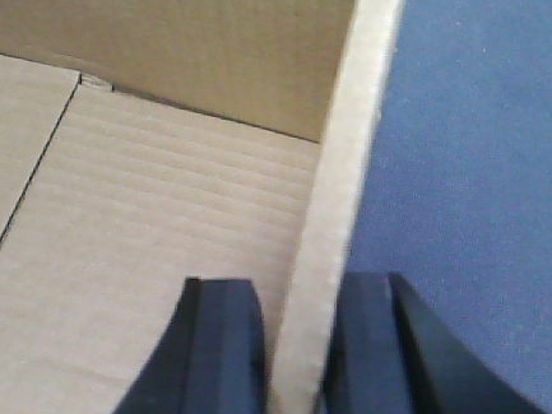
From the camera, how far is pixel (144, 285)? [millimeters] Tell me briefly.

Maybe 297 millimeters.

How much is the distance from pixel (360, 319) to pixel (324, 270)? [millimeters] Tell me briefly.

9 millimeters

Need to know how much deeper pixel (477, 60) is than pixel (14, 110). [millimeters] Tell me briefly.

Just about 283 millimeters.

